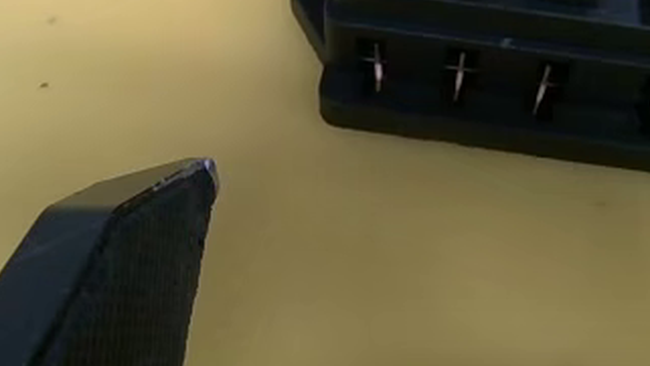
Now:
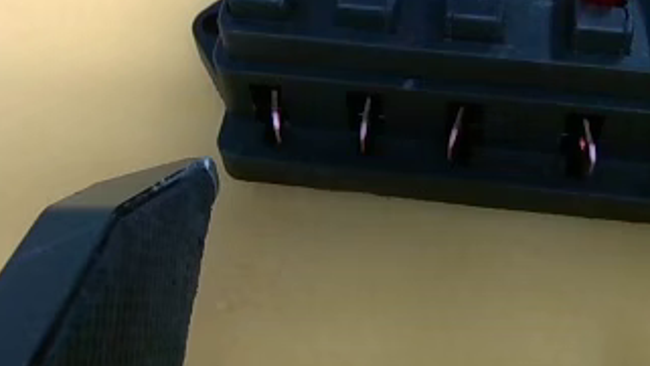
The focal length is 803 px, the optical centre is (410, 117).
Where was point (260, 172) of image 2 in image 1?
[356, 120]
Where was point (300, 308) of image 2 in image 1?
[394, 245]
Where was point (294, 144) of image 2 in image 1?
[390, 95]
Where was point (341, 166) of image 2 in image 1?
[432, 117]
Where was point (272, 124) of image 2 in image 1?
[374, 75]
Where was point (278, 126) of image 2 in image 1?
[380, 76]
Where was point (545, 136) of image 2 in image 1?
[624, 96]
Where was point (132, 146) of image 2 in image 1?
[229, 93]
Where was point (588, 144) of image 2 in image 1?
out of view
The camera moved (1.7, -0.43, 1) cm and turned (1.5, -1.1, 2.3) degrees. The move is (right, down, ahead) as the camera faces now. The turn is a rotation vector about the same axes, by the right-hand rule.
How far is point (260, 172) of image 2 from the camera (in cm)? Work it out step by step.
Same point in image 1: (356, 120)
Lens distortion: small
With the camera's turn undone = (356, 120) rotated by (-1.5, 1.1, -2.3) degrees = (372, 143)
Disparity in x = 372 - 260 = 112 px
Pixels from centre = 372 - 410 = -38 px
Depth = (focal length × move right - pixels from centre × move ahead) / disparity = (803 × 1.7 - (-38) × 1) / 112 = (1365.1 - (-38)) / 112 = 1403.1 / 112 = 12.5 cm
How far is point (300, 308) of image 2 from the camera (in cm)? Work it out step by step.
Same point in image 1: (394, 245)
Lens distortion: small
With the camera's turn undone = (394, 245) rotated by (-1.5, 1.1, -2.3) degrees = (415, 267)
Disparity in x = 415 - 300 = 115 px
Pixels from centre = 415 - 410 = 5 px
Depth = (focal length × move right - pixels from centre × move ahead) / disparity = (803 × 1.7 - 5 × 1) / 115 = (1365.1 - 5) / 115 = 1360.1 / 115 = 11.8 cm
